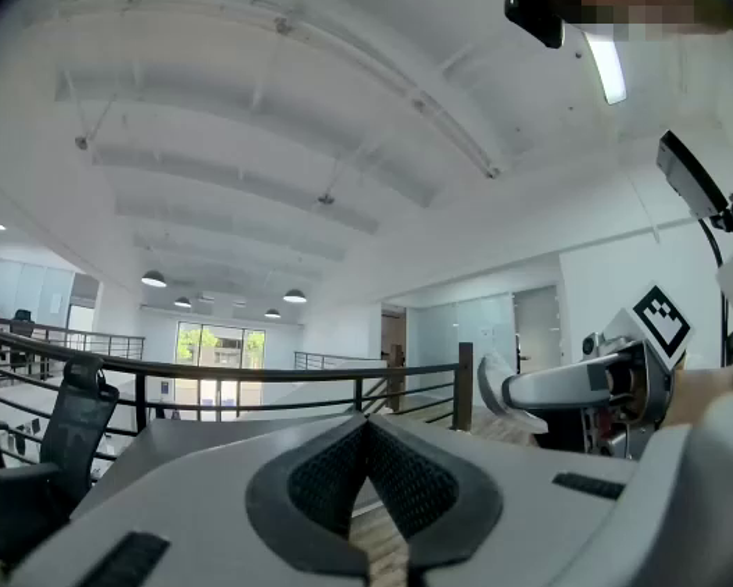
**depth of the spot at pixel 551,324**
3.38m

**farther from camera: the spot at pixel 483,338 than the spot at pixel 212,395?**
no

**I want to know how far the spot at pixel 422,255 is from the camera.**
3.61m

**Find out if the spot at pixel 313,219 is farther than 3m from the camera**
yes

**How much is the distance from the spot at pixel 212,395 to the spot at pixel 483,338?**
9.99m

**Which lies at the greater depth: the spot at pixel 290,156 or the spot at pixel 227,358?**
the spot at pixel 227,358

